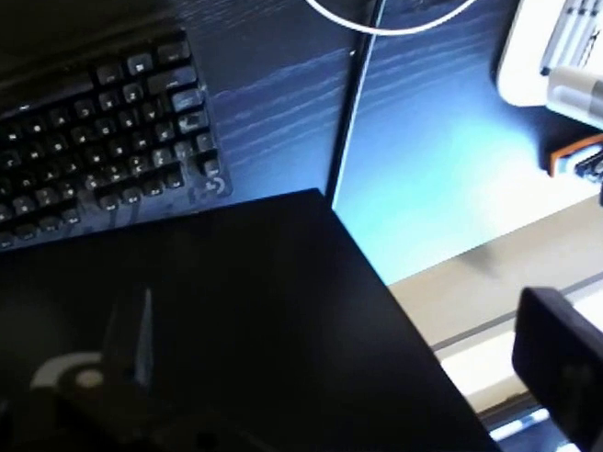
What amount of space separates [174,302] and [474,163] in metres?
0.416

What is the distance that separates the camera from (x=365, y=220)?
71.7 centimetres

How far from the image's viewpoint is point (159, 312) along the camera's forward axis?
1.382 feet

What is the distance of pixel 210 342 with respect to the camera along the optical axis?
1.316ft

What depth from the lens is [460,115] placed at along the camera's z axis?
68.8 centimetres

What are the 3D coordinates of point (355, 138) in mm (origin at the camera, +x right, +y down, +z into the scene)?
(49, -82, 651)

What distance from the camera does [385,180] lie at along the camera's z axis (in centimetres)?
69.7

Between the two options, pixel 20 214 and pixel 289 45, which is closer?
pixel 20 214

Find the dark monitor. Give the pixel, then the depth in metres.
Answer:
(261, 264), 0.458 metres

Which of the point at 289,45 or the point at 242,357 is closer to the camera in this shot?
the point at 242,357

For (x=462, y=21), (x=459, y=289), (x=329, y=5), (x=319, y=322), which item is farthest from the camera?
(x=459, y=289)

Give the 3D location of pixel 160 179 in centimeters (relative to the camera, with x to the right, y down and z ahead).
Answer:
(-11.4, -3.8, 53.6)

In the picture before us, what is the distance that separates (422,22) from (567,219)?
36.2 cm

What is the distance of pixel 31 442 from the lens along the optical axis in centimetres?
10.5

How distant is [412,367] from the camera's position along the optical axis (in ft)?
1.278

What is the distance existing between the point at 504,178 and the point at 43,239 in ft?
1.607

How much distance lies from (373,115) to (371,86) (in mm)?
29

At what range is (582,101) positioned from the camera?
0.571 m
